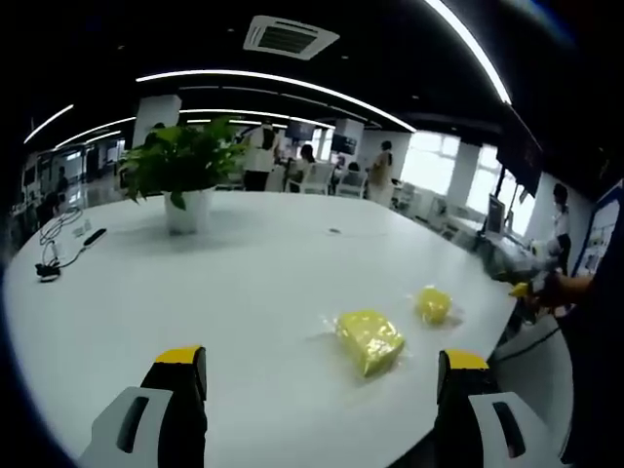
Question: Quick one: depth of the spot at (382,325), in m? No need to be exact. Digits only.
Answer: 0.28

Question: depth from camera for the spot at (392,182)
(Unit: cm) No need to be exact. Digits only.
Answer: 457

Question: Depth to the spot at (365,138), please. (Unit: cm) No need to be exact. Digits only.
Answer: 610

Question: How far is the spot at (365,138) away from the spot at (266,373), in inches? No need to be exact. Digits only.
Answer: 287

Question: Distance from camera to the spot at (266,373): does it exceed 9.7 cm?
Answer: yes

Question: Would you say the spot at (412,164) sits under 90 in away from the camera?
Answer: no

